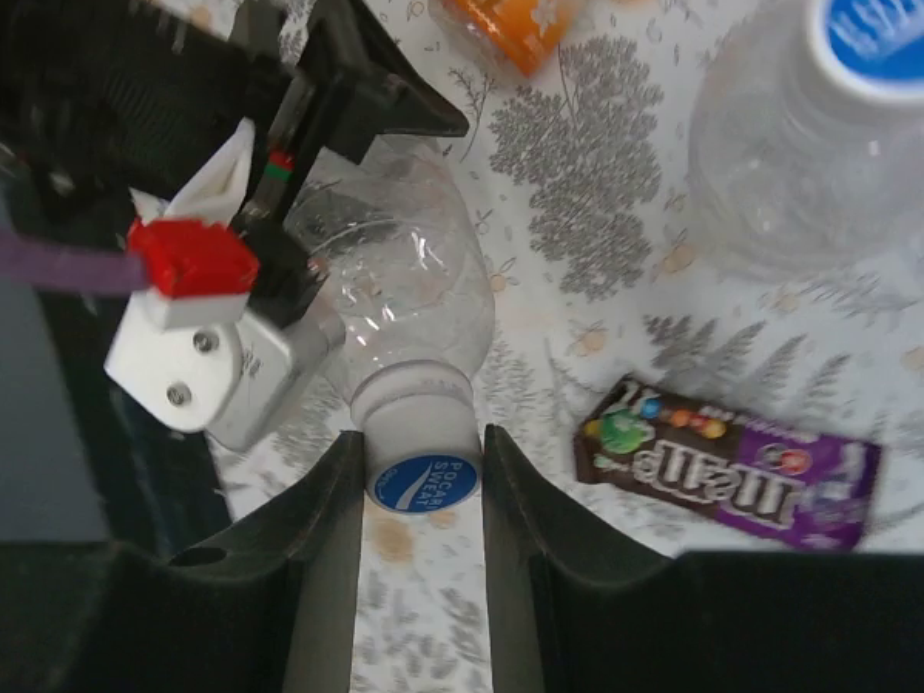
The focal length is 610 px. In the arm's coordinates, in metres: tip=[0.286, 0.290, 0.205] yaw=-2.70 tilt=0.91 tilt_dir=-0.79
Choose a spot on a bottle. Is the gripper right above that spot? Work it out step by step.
Bottle: pixel (805, 159)
Going straight down, the gripper lands at: (425, 441)
Gap right in the image ~ 0.082 m
Gap up in the image ~ 0.063 m
Image right, in the arm's axes = (cos(yaw), sin(yaw)) = (cos(-2.70), sin(-2.70)) = (-0.904, -0.427)
Image up, in the arm's axes = (-sin(yaw), cos(yaw)) = (0.427, -0.904)
Move = gap right * image right + gap up * image up = 0.082 * (-0.904, -0.427) + 0.063 * (0.427, -0.904) = (-0.047, -0.092) m
Target = tip + move = (0.286, 0.290) + (-0.047, -0.092) = (0.239, 0.198) m
Length of the move = sqrt((-0.047)**2 + (-0.092)**2) = 0.103 m
Lined up (within 0.02 m)? 0.103 >= 0.02, so no
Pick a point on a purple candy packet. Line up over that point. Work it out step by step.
Purple candy packet: pixel (775, 480)
Going straight down, the gripper lands at: (425, 441)
Gap right in the image ~ 0.096 m
Gap up in the image ~ -0.038 m
Image right, in the arm's axes = (cos(yaw), sin(yaw)) = (cos(-2.70), sin(-2.70)) = (-0.904, -0.427)
Image up, in the arm's axes = (-sin(yaw), cos(yaw)) = (0.427, -0.904)
Move = gap right * image right + gap up * image up = 0.096 * (-0.904, -0.427) + (-0.038) * (0.427, -0.904) = (-0.103, -0.007) m
Target = tip + move = (0.286, 0.290) + (-0.103, -0.007) = (0.183, 0.283) m
Length of the move = sqrt((-0.103)**2 + (-0.007)**2) = 0.103 m
Already lined up (within 0.02 m)? 0.103 >= 0.02, so no
